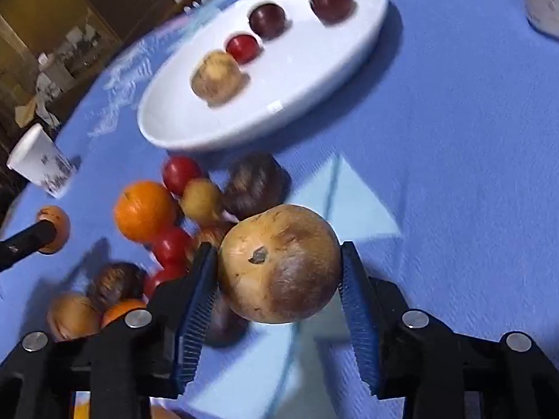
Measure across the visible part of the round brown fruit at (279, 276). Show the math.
Actual size ≈ 3.8 cm
Opposite edges: (278, 205), (281, 324)
Size in pixels = √((281 − 278)² + (324 − 205)²) = 119 px
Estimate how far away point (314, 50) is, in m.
0.30
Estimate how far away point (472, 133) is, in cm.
17.9
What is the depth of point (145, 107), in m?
0.34
